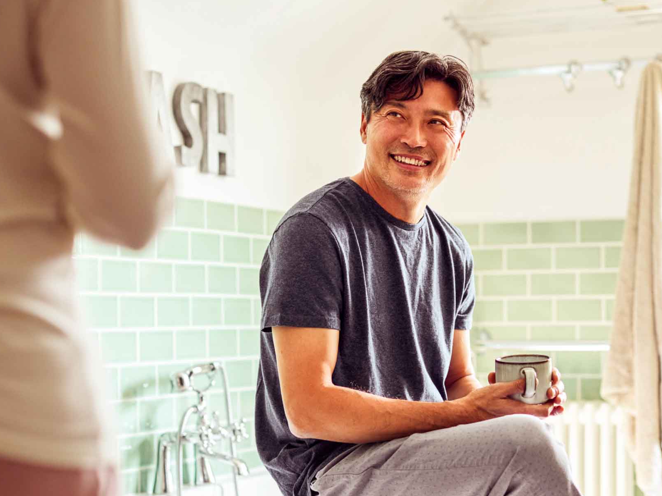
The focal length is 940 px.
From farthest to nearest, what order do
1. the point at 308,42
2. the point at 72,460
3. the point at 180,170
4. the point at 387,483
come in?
the point at 308,42, the point at 180,170, the point at 387,483, the point at 72,460

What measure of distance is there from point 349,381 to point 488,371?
2.11 m

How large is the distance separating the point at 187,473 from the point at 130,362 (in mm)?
386

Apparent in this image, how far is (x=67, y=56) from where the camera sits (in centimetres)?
77

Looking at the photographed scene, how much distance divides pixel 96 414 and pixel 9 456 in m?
0.07

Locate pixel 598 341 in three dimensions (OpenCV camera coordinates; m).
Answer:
(1.01, 0.35, 3.52)

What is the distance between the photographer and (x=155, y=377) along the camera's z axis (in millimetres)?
2597

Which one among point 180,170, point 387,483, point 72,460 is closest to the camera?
point 72,460

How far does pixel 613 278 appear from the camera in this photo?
3.54 m

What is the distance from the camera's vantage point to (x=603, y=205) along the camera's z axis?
140 inches

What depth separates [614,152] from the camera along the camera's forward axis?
11.7 feet

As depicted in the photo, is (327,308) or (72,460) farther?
(327,308)

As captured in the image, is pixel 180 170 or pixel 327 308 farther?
pixel 180 170

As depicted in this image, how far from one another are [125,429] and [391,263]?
101 cm

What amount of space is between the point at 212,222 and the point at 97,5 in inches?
81.5

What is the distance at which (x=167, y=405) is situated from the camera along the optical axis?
262 cm

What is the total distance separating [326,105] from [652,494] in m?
1.70

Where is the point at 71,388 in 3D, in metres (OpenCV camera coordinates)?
(-0.20, 0.11, 0.74)

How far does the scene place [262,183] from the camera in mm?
3079

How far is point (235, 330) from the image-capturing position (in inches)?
116

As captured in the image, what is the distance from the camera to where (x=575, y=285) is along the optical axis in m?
3.58

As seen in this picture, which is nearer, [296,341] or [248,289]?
[296,341]

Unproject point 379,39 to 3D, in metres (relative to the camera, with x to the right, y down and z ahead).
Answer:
(0.18, -0.77, 3.46)
